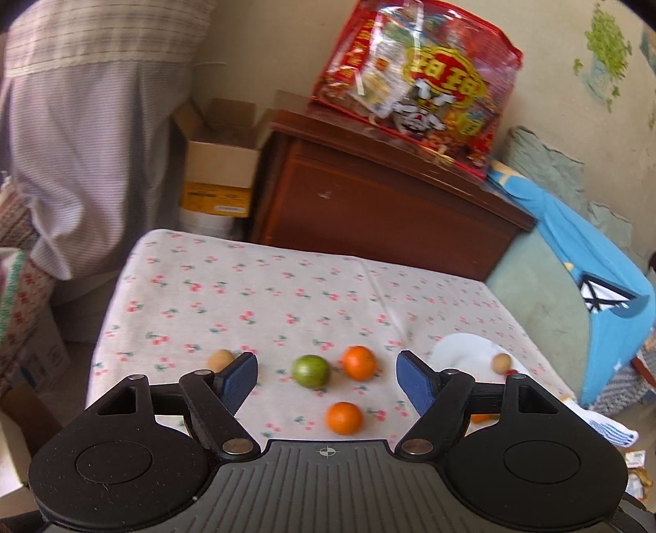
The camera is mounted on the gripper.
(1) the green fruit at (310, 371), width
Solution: 31 mm
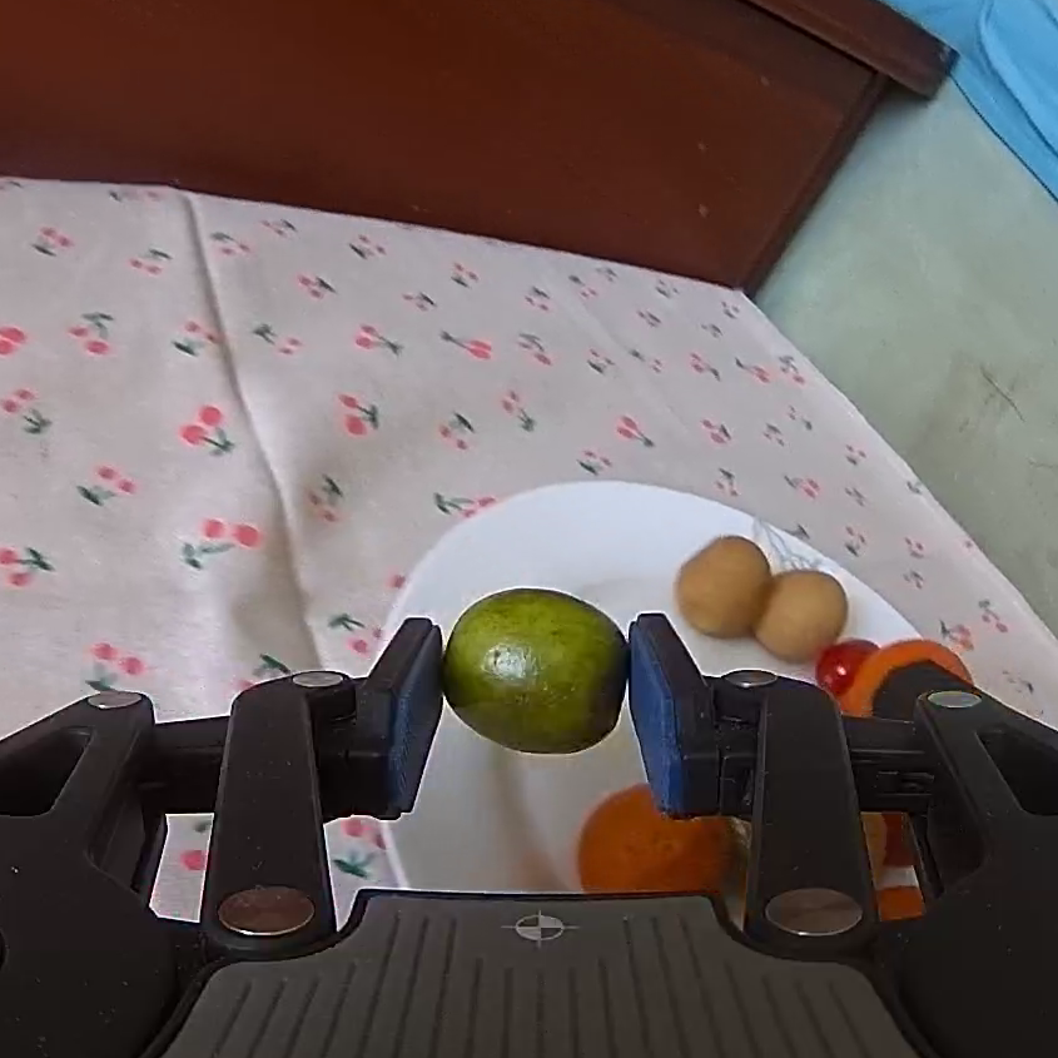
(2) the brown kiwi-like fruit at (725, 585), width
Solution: 26 mm
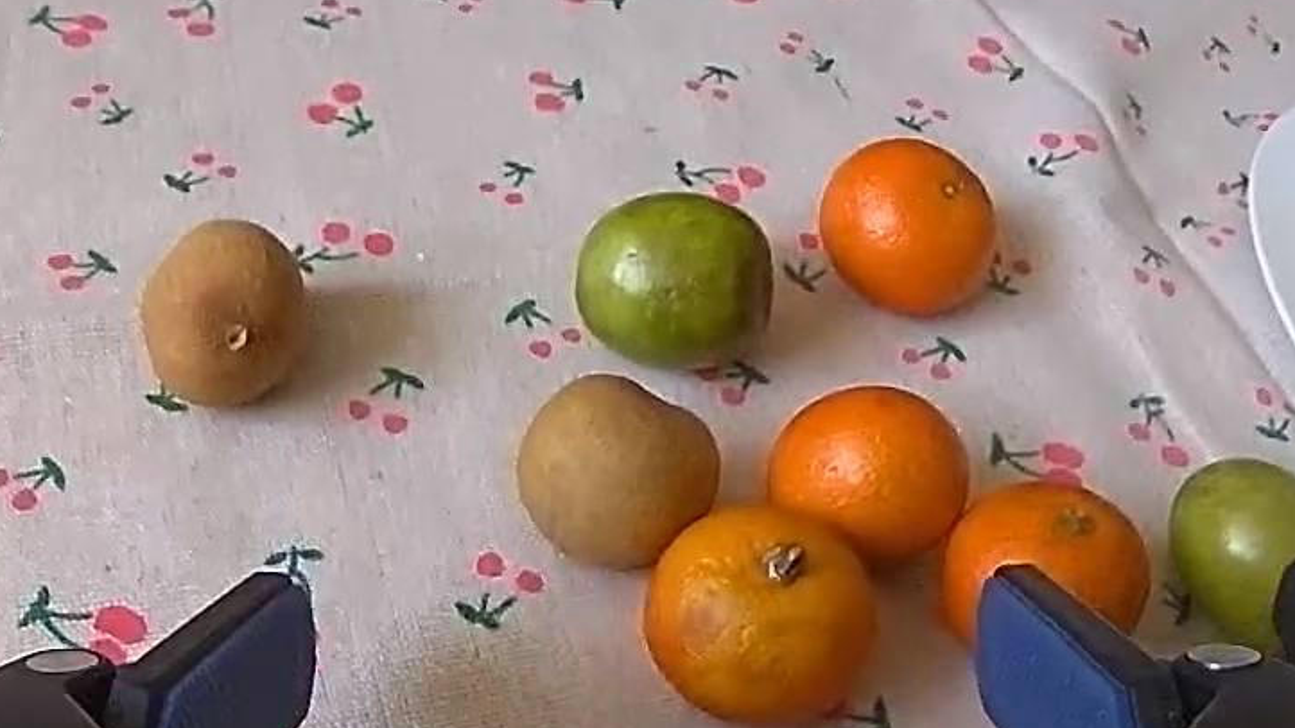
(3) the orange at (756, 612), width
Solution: 31 mm
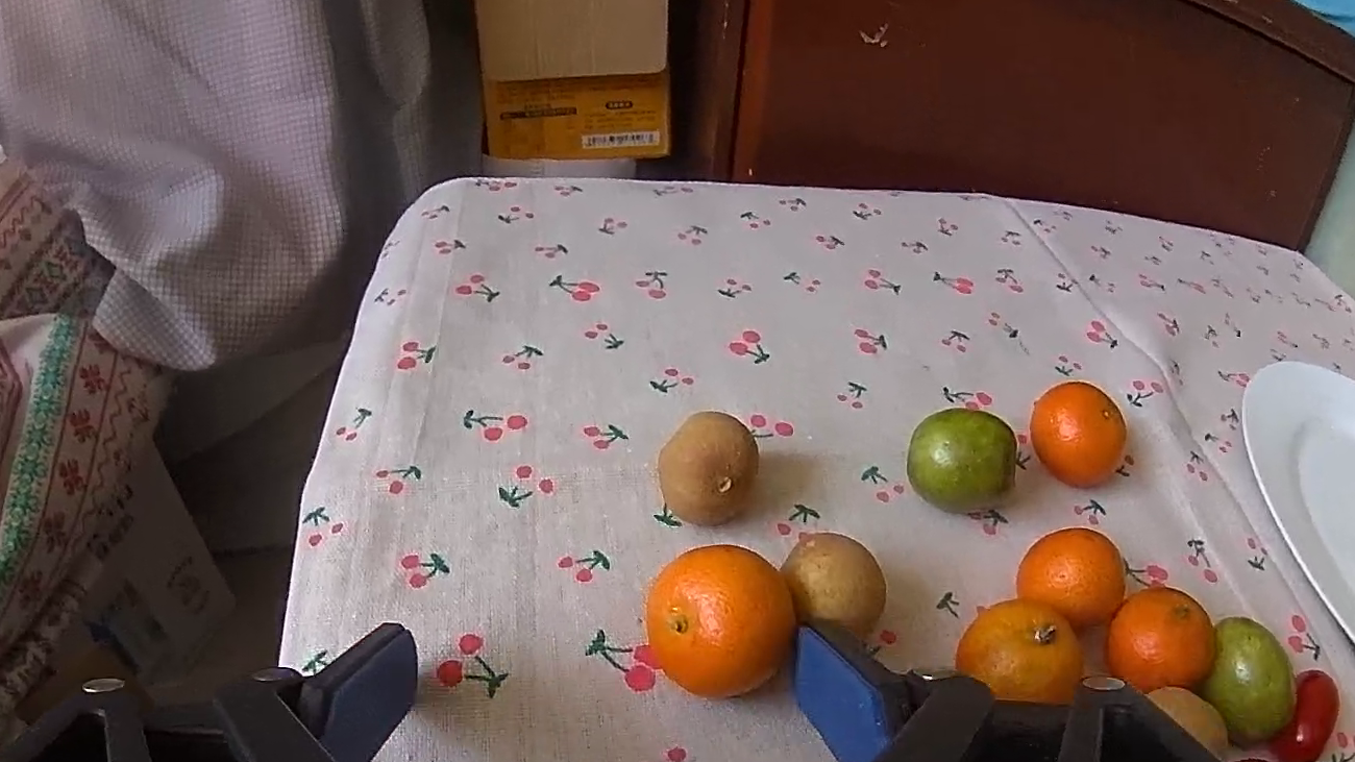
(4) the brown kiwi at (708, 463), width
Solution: 24 mm
